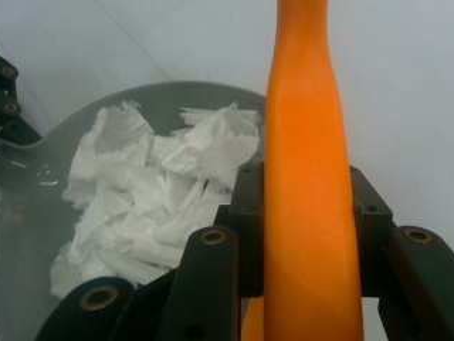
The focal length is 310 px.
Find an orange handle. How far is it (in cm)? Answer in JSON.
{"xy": [312, 294], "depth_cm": 7.1}
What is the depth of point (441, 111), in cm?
21.2
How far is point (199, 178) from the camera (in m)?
0.169
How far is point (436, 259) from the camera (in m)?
0.064
